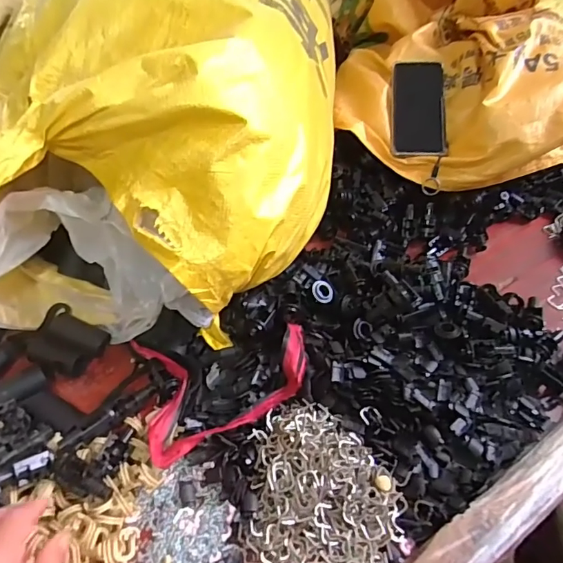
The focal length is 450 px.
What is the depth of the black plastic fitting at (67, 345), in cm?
51.8
